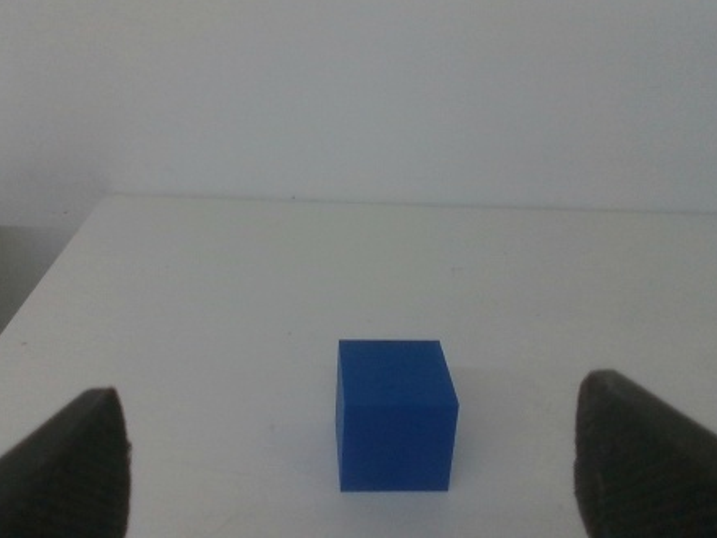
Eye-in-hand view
Question: Along the direction of approach, how far does the blue cube at (x=395, y=413) lie ahead of the tips (inches)? Answer in JSON.
Answer: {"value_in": 6.7}

Question: Does the blue cube at (x=395, y=413) appear on the left or right relative to the tool tip? Answer in JSON.
Answer: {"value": "right"}

